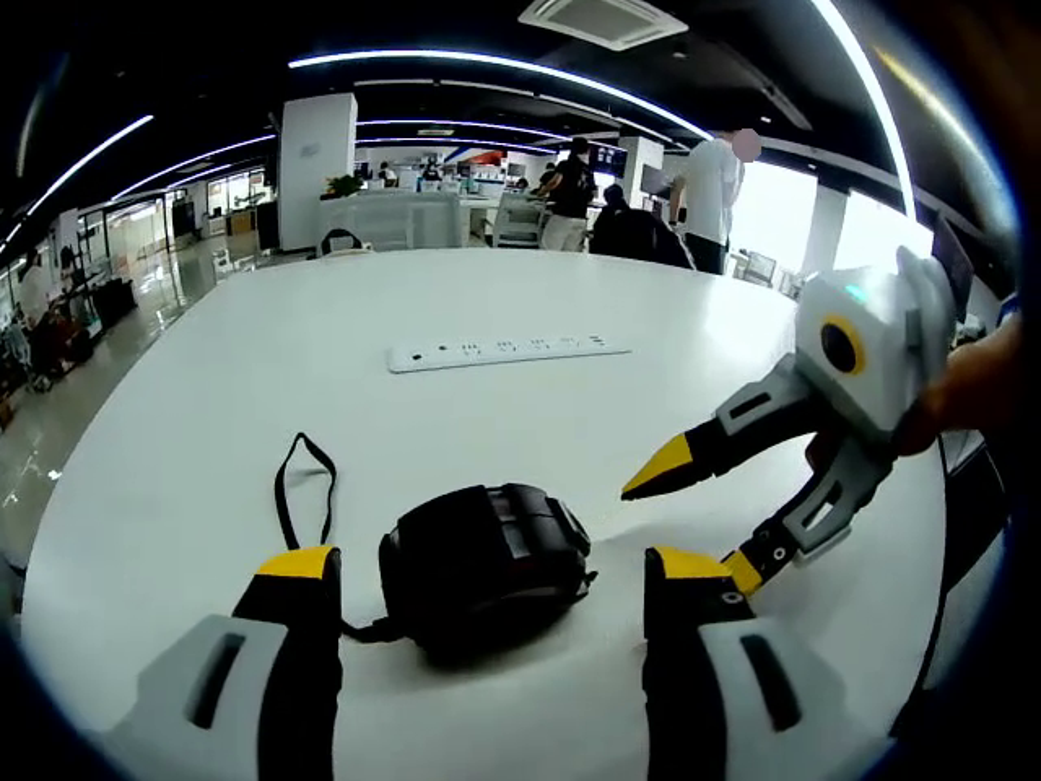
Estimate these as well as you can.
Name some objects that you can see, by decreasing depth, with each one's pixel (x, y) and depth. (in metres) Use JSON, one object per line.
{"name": "gray office chair", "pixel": [760, 269], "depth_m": 3.980}
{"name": "gray office chair", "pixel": [789, 283], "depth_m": 3.607}
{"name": "black computer monitor", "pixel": [654, 183], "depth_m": 3.237}
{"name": "black computer monitor", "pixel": [607, 160], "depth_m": 2.912}
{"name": "gray office chair", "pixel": [519, 217], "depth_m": 2.717}
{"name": "green potted plant", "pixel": [344, 186], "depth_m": 2.532}
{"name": "gray office chair", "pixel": [431, 220], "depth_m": 0.888}
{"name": "white power strip", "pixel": [441, 355], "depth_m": 0.366}

